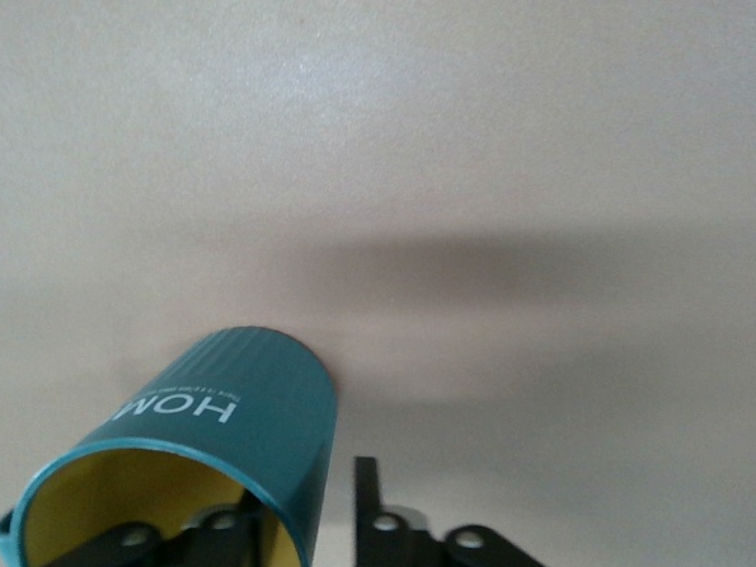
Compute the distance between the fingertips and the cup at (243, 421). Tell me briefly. It's 4.0 cm.
